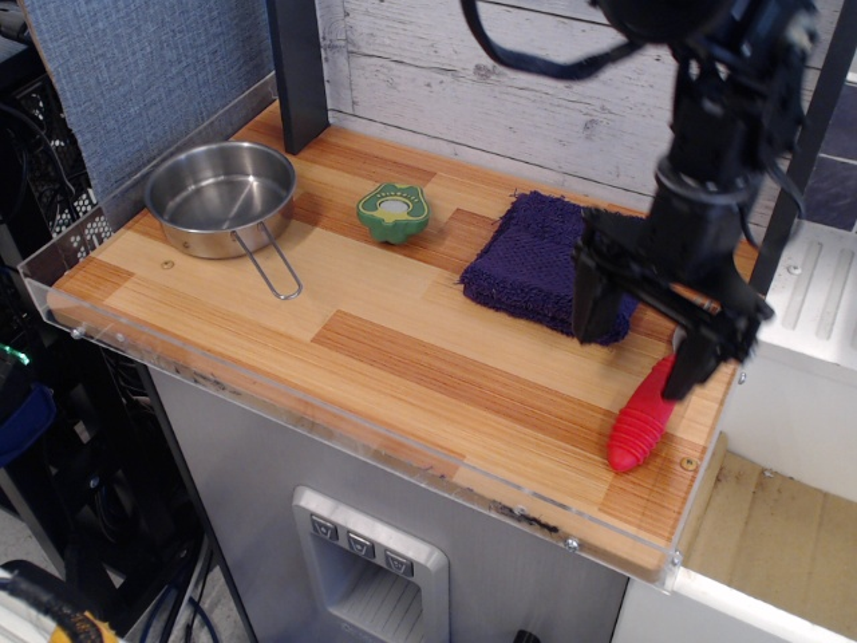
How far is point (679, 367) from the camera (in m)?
0.385
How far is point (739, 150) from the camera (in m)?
0.331
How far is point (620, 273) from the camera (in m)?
0.402
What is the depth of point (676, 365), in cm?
38.5
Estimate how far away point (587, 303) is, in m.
0.414
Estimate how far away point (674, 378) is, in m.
0.390
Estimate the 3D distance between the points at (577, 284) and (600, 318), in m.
0.028
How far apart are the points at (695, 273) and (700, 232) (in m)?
0.026
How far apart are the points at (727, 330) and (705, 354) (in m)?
0.015
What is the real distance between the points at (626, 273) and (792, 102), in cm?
11.1
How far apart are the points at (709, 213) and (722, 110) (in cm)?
4.5
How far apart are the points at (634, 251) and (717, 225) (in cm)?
4.0
